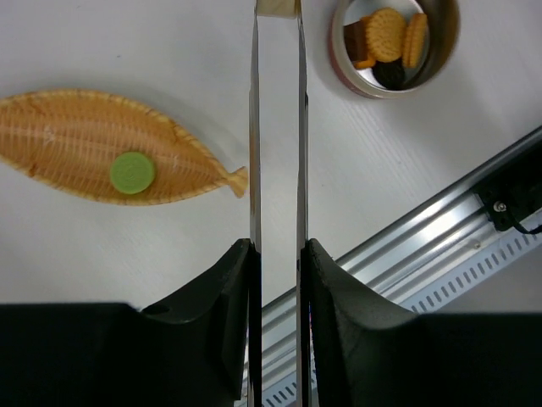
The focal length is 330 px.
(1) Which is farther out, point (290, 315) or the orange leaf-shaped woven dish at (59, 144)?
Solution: point (290, 315)
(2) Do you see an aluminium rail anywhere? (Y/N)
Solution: Y
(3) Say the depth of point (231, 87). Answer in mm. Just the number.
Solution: 346
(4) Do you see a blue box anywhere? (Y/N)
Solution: N
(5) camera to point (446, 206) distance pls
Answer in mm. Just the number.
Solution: 396
